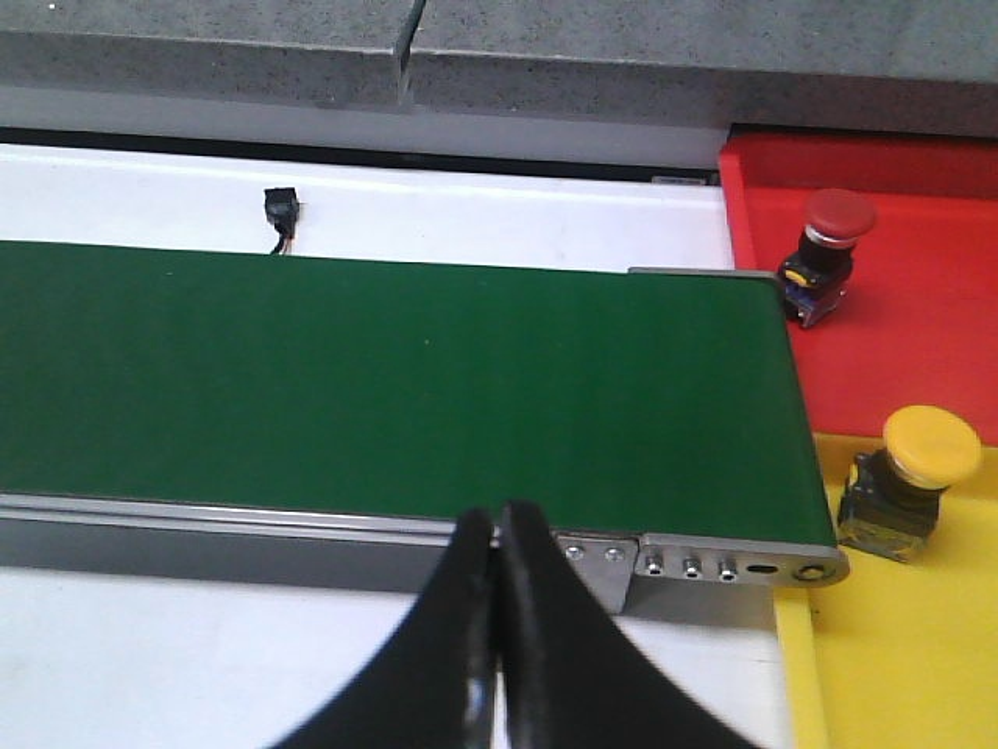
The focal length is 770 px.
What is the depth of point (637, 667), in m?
0.072
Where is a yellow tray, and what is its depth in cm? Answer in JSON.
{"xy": [889, 648], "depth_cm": 33.9}
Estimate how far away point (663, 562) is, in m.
0.302
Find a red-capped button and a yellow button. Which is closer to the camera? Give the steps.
Red-capped button: at (839, 214), depth: about 41.3 cm
Yellow button: at (933, 445), depth: about 31.7 cm
Compare the depths: 31.7 < 41.3
Closer: yellow button
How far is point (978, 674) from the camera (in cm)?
33.1
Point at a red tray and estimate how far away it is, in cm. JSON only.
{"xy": [909, 336], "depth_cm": 45.7}
